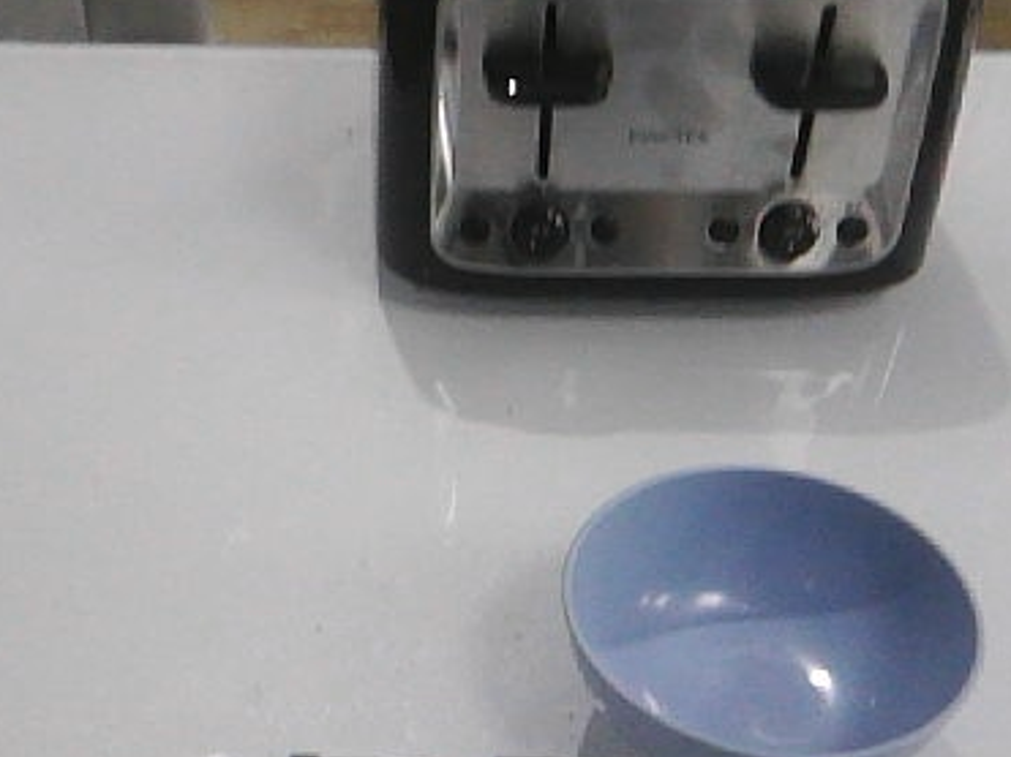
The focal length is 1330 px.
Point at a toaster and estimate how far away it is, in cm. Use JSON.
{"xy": [658, 126], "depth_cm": 59.3}
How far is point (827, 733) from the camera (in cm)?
46.3
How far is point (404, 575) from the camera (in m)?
0.523
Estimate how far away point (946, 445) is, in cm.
58.2
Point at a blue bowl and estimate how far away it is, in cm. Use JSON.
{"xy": [772, 630], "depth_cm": 49.3}
